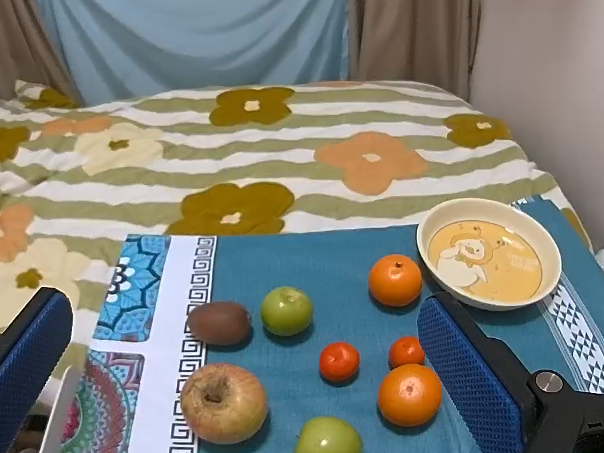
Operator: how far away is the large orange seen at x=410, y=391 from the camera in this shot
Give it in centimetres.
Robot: The estimated depth of the large orange seen at x=410, y=391 from the camera is 29.0 cm.
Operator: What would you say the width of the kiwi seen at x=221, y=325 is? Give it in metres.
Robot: The real-world width of the kiwi seen at x=221, y=325 is close to 0.064 m.
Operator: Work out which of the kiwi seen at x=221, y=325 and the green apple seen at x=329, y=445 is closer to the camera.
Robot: In this photo, of the kiwi seen at x=221, y=325 and the green apple seen at x=329, y=445, the one closer to the camera is the green apple.
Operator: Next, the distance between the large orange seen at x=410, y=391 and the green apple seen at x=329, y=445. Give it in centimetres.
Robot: The large orange seen at x=410, y=391 and the green apple seen at x=329, y=445 sit about 8.6 cm from each other.
